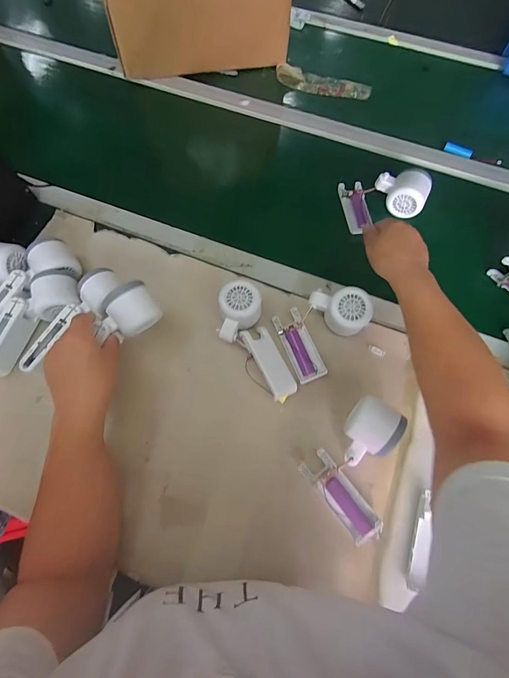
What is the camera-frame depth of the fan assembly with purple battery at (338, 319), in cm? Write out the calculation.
Edge pixels: (284, 349), (373, 309)
True size parallel to the image plane: about 13.3 cm
Apparent size = sqrt((373 - 284)^2 + (349 - 309)^2) = 98 px
Focal length: about 320 px
Distance from the camera = focal length * true size / apparent size = 320 * 13.3 / 98 = 43.4 cm
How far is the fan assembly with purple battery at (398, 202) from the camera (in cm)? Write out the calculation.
Edge pixels: (342, 208), (432, 186)
True size parallel to the image plane: about 15.1 cm
Apparent size = sqrt((432 - 342)^2 + (208 - 186)^2) = 93 px
Distance from the camera = focal length * true size / apparent size = 320 * 15.1 / 93 = 52.0 cm
